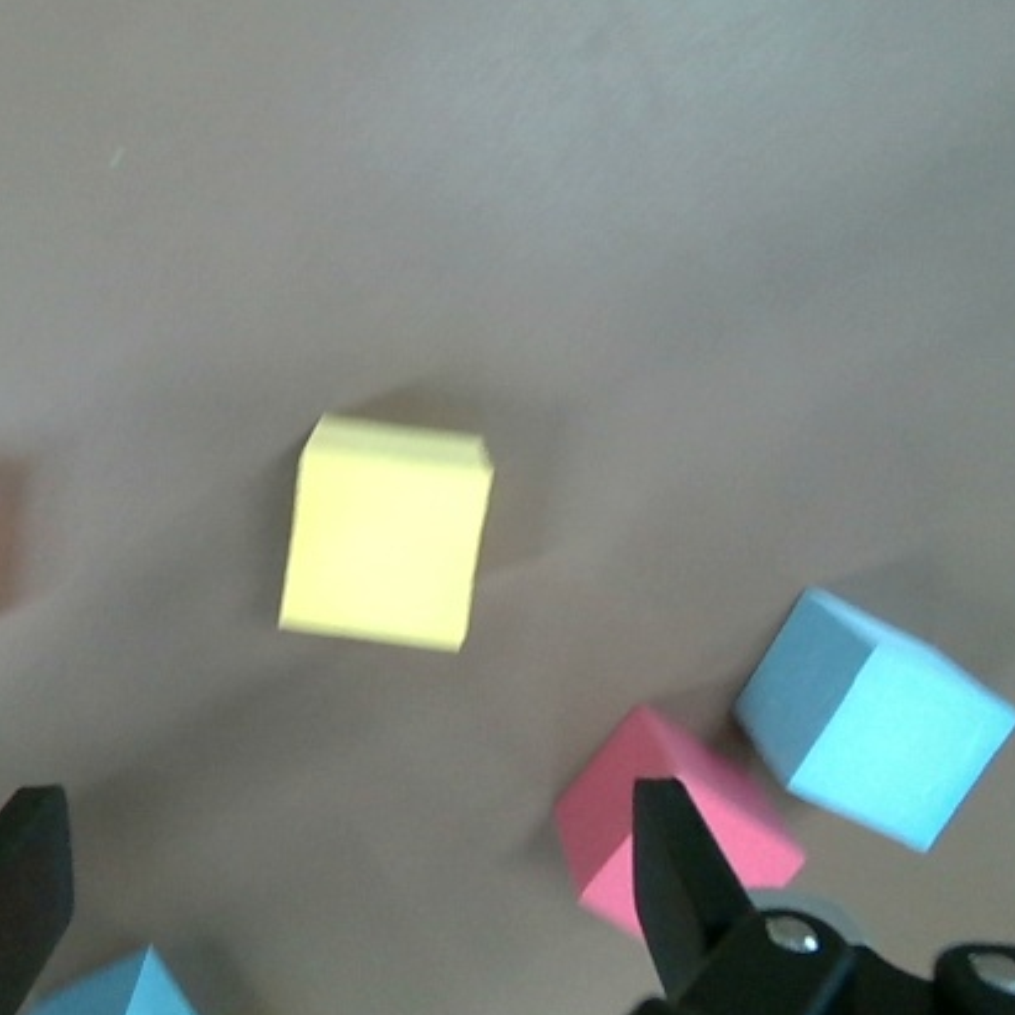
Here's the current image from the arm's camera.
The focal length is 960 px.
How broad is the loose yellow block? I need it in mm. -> 62mm
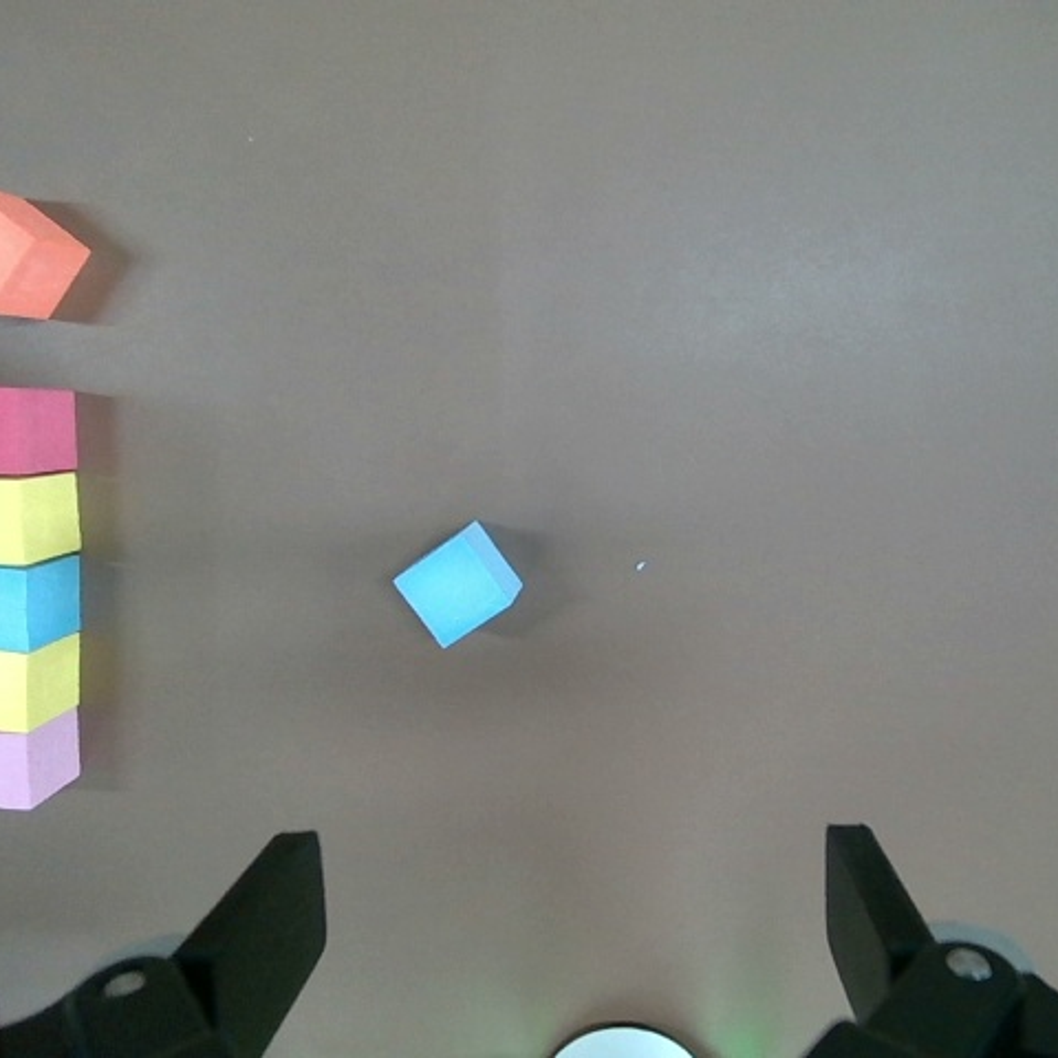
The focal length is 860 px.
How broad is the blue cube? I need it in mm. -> 72mm
